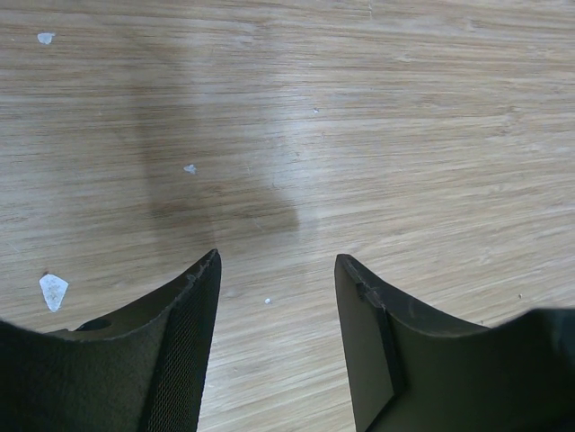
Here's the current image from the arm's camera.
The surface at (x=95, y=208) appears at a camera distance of 13.1 cm.
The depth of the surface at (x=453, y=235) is 21.1 cm.
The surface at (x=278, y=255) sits 16.9 cm from the camera.
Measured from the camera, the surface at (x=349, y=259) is 13.5 cm away.
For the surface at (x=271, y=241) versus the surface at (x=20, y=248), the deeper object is the surface at (x=271, y=241).
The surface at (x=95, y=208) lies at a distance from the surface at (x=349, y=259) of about 9.7 cm.
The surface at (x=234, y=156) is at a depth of 14.4 cm.
